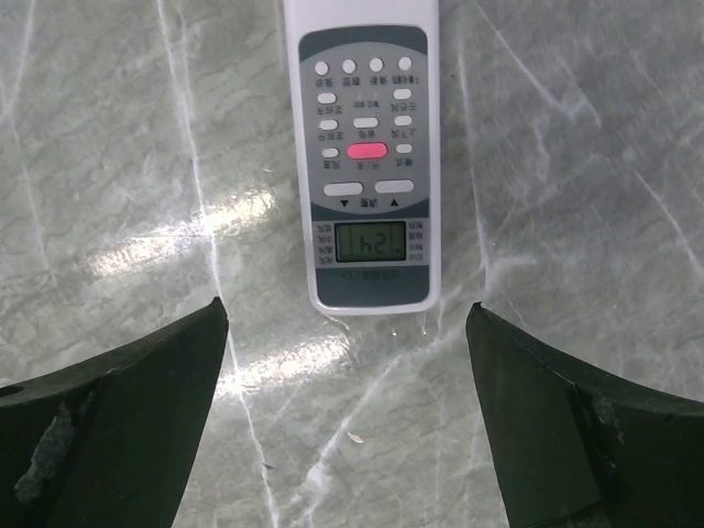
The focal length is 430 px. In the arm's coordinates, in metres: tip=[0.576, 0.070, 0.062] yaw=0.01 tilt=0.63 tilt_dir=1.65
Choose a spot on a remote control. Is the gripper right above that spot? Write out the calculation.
Remote control: at (363, 55)
Spot straight below the gripper: (351, 292)
Gap right in the picture: about 0.005 m
Gap up in the picture: about 0.088 m
Picture right, in the arm's axes = (cos(yaw), sin(yaw)) = (cos(0.01), sin(0.01)) = (1.000, 0.010)
Picture up, in the arm's axes = (-sin(yaw), cos(yaw)) = (-0.010, 1.000)
Move = gap right * picture right + gap up * picture up = 0.005 * (1.000, 0.010) + 0.088 * (-0.010, 1.000) = (0.004, 0.088) m
Target = tip + move = (0.576, 0.070) + (0.004, 0.088) = (0.580, 0.158) m
Length of the move = sqrt(0.004^2 + 0.088^2) = 0.088 m
Lined up (within 0.02 m)? 0.088 >= 0.02, so no
